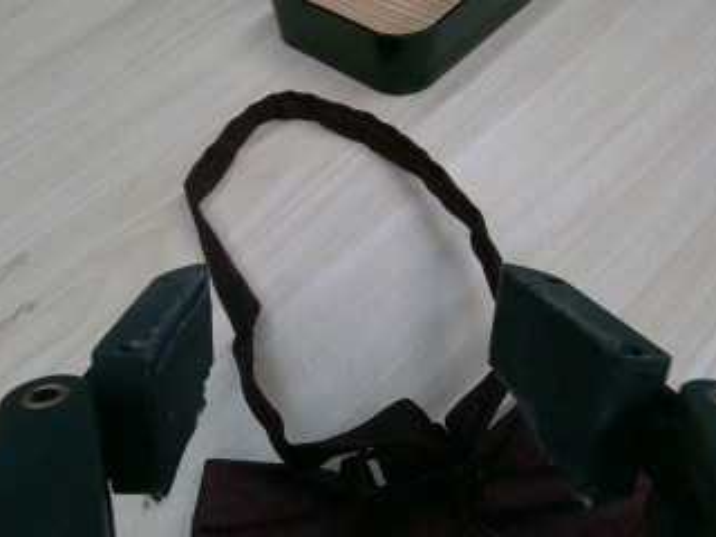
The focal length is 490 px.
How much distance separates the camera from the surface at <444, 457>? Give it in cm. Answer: About 11.5 centimetres.
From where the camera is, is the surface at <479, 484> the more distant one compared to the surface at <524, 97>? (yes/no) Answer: No.
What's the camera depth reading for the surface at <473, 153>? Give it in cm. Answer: About 20.3 centimetres.
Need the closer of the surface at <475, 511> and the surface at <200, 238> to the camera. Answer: The surface at <475, 511>.
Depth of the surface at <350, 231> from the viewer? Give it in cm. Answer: About 18.8 centimetres.
